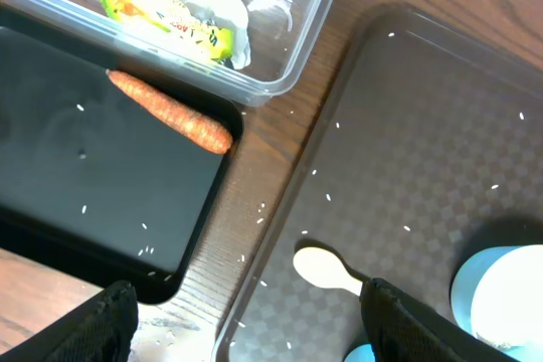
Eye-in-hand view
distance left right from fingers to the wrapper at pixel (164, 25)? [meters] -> 0.068 meters to the left
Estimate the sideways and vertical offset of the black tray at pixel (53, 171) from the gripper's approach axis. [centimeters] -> 18.2 centimeters to the left and 5.4 centimeters down
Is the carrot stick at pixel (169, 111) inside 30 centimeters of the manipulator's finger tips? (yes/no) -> yes
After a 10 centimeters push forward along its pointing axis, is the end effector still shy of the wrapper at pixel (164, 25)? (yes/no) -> yes
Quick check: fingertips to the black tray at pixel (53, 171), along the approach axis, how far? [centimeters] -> ~20.8 centimeters
